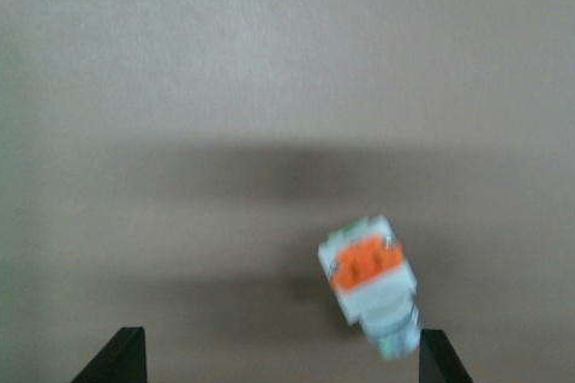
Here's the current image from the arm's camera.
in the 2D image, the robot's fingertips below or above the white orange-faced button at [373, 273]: below
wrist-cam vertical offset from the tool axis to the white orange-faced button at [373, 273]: 0.4 cm up
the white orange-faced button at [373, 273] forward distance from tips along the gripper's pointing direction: 6.2 cm
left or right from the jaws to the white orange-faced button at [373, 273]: right
